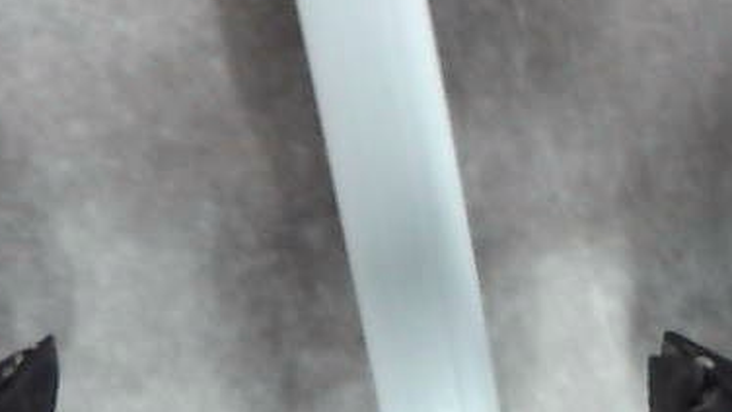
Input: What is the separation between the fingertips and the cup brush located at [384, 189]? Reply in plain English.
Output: Measured at the fingertips, my distance to the cup brush located at [384, 189] is 2.8 cm.
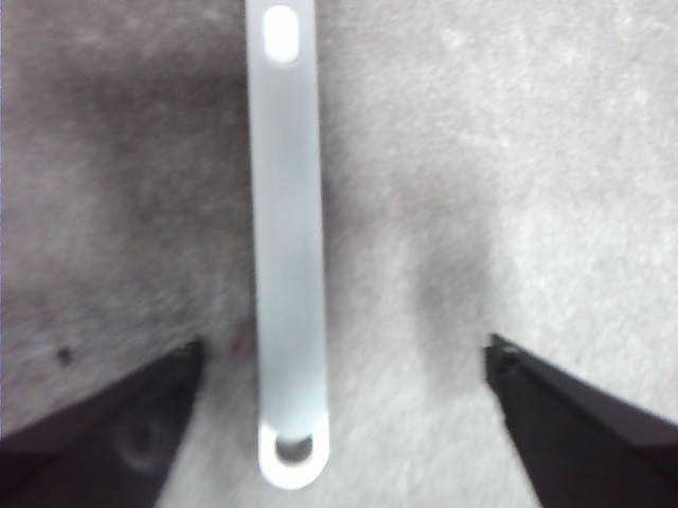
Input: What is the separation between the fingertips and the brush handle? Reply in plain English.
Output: Measured at the fingertips, my distance to the brush handle is 3.5 cm.
